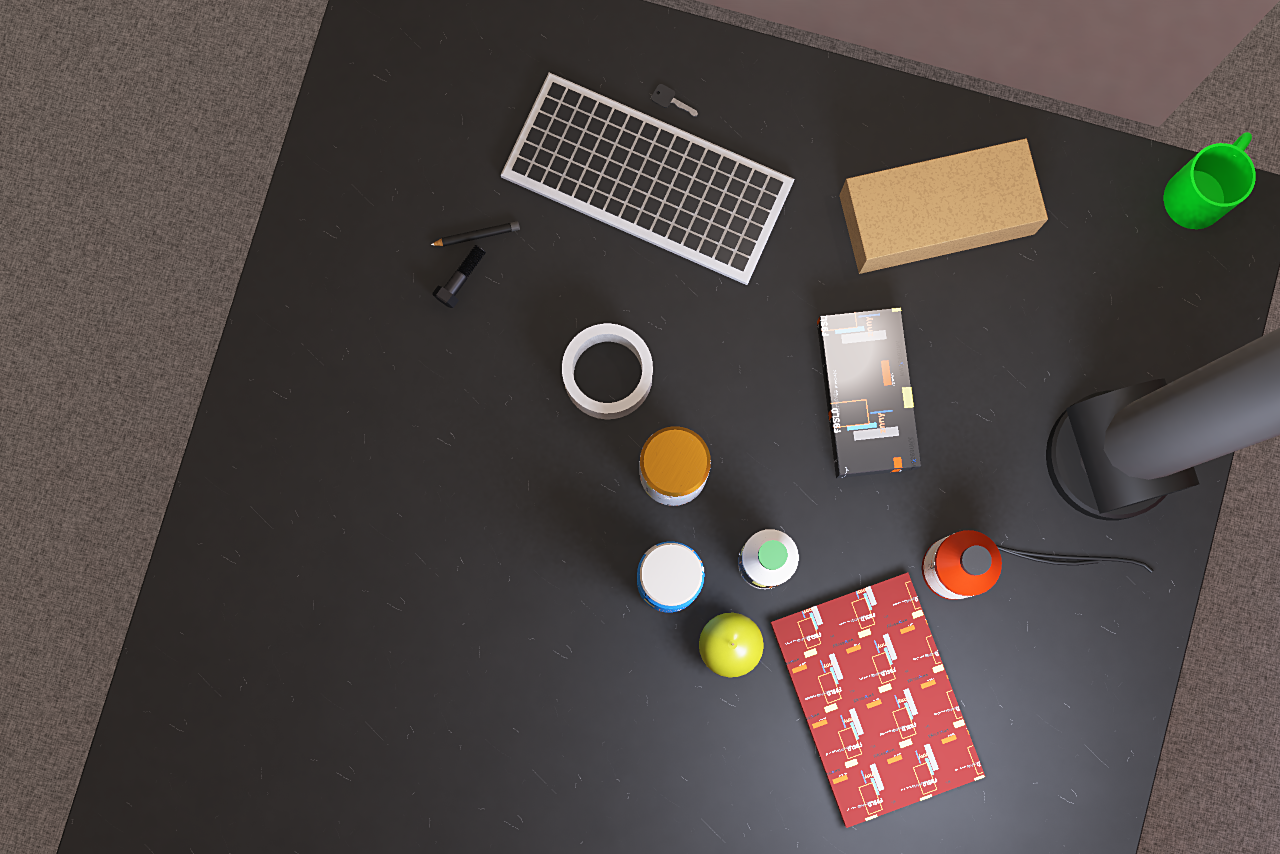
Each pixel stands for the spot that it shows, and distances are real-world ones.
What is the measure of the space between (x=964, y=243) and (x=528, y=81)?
52.1cm

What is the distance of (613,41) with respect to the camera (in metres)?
2.11

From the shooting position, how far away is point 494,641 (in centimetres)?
202.3

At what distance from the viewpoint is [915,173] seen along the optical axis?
201.9 centimetres

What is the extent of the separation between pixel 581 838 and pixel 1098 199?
908 mm

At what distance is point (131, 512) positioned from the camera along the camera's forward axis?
2.95 meters

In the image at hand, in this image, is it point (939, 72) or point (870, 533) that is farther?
point (939, 72)

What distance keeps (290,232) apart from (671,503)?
0.52 metres

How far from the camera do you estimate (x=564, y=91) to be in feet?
6.86

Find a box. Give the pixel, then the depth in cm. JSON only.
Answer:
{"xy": [868, 392], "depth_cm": 202.3}

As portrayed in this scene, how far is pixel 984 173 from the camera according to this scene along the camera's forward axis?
201.9 cm

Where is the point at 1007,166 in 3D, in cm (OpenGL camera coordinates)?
(39.8, 28.2, -202.0)

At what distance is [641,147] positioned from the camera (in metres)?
2.08

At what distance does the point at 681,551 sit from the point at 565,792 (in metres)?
0.31

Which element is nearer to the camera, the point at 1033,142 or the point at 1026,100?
the point at 1033,142

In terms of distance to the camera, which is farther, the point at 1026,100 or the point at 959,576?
the point at 1026,100

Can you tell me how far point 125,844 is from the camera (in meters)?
1.99

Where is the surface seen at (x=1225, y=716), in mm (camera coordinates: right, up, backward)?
(916, -453, -2915)
